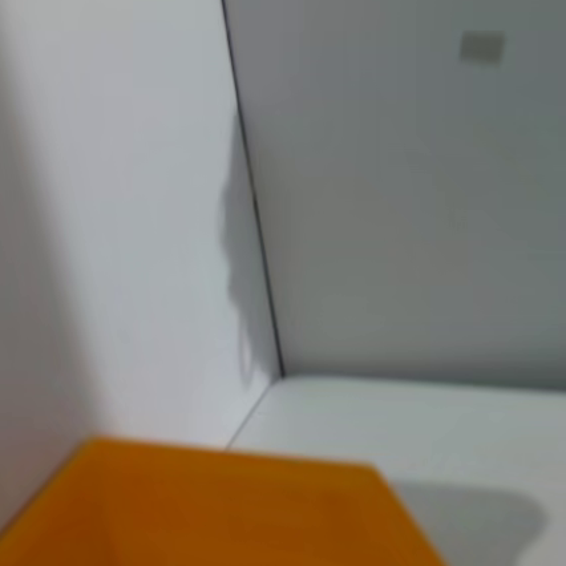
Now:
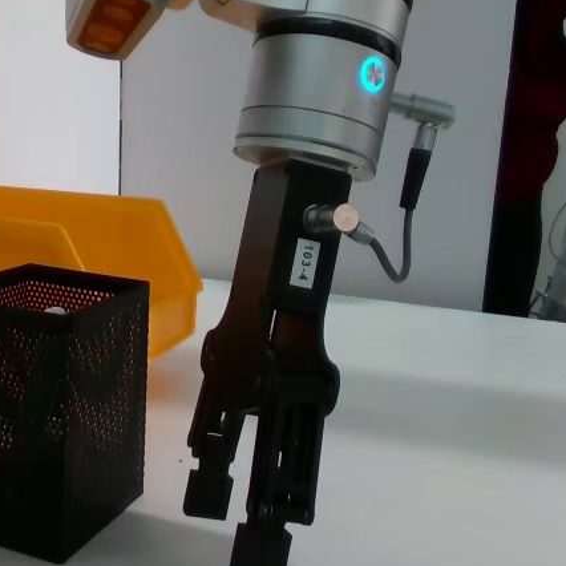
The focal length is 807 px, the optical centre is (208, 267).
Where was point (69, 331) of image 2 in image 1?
out of view
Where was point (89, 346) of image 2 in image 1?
out of view
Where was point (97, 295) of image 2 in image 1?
out of view
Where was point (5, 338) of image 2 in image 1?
out of view
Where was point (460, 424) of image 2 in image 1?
out of view
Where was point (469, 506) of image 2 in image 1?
out of view
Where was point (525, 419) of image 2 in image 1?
out of view
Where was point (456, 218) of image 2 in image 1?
out of view
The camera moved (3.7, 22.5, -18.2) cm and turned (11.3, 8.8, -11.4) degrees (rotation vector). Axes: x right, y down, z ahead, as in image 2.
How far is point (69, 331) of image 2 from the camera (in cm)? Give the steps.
Match in image 1: out of view, so can't triangulate
Depth: about 32.4 cm
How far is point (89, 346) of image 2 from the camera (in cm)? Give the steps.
Match in image 1: out of view, so can't triangulate
Depth: about 33.9 cm
